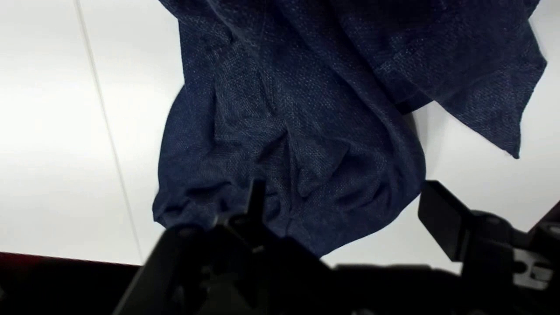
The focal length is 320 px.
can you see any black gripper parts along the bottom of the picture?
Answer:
yes, there are black gripper parts along the bottom.
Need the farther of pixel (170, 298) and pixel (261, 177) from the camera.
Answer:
pixel (261, 177)
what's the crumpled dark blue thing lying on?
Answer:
a white surface
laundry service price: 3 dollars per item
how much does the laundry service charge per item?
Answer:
it charges 3 dollars per item.
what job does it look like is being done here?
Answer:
it looks like a gripper is handling a piece of cloth, maybe to fold or straighten it.
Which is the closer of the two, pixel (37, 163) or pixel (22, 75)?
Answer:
pixel (22, 75)
